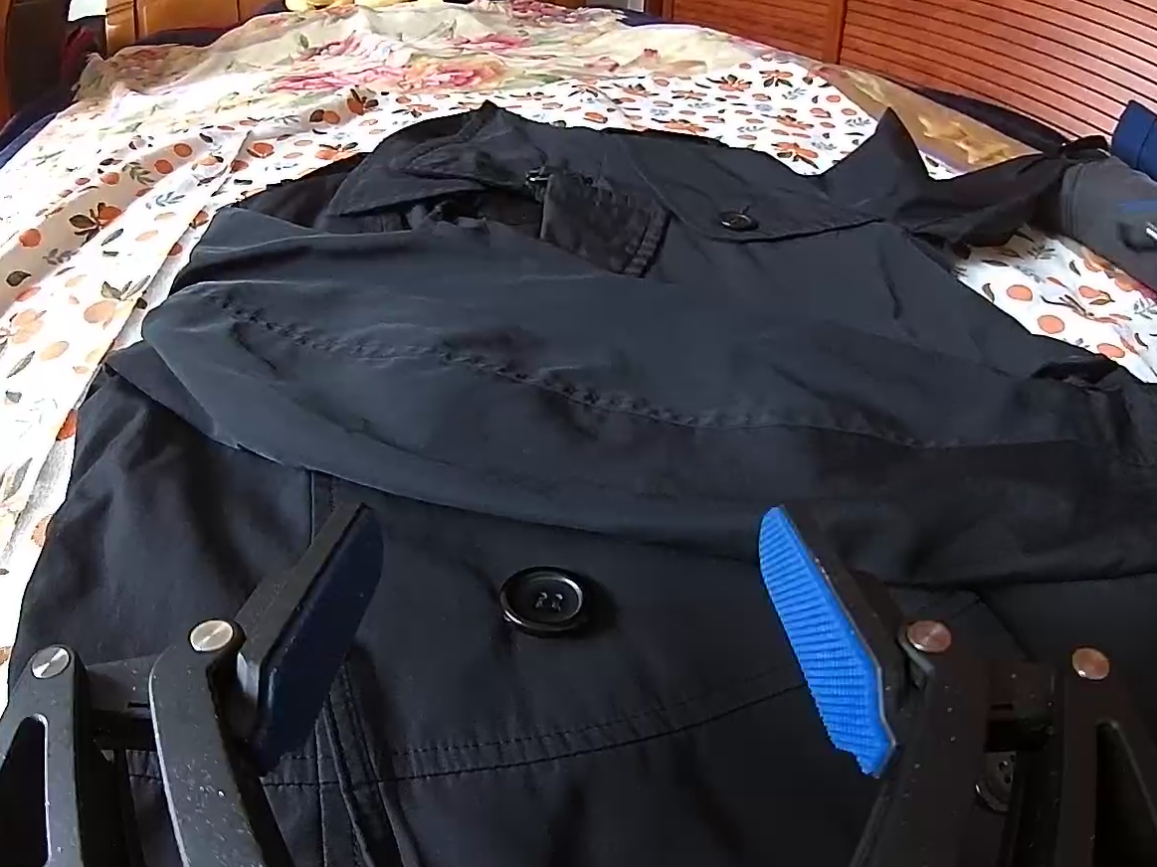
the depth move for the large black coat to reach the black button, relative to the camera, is closer
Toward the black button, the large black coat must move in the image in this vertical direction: down.
